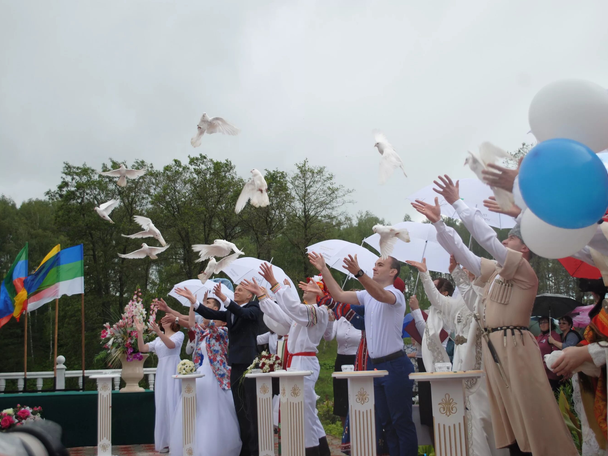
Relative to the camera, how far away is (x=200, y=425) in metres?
6.51

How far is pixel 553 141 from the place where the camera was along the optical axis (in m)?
2.32

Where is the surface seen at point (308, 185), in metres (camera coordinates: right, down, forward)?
(0.18, -1.87, 23.31)

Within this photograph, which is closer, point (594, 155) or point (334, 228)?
point (594, 155)

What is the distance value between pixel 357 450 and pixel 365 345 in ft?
5.52

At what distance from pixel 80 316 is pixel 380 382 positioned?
72.9 feet

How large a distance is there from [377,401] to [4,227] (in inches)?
1186

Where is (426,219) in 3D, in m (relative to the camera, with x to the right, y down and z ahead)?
(1.68, -0.11, 7.30)

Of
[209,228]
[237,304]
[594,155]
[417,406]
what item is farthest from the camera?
[209,228]

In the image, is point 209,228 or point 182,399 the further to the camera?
point 209,228

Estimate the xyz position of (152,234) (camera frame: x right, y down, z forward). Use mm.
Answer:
(-2238, 89, 7885)

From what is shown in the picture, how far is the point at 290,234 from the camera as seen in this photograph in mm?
23020

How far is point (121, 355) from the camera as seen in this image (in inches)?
346

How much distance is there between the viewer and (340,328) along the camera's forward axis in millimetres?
7731

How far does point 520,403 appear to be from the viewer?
3.18m

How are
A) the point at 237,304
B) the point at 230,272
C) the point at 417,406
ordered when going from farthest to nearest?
the point at 230,272
the point at 237,304
the point at 417,406

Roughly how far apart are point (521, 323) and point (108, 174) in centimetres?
694

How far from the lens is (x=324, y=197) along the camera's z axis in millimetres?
23120

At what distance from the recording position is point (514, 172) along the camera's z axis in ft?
8.30

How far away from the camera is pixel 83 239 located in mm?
23545

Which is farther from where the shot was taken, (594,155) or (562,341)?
(562,341)

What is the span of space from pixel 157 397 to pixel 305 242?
46.9 ft

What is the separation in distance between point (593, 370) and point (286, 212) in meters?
19.9
